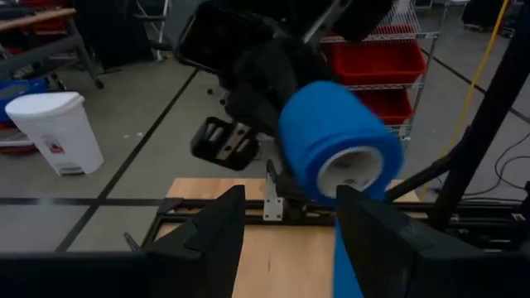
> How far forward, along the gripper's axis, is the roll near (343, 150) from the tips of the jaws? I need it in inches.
0.4 inches
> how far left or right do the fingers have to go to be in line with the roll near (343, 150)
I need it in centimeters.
Right 2.2 centimeters
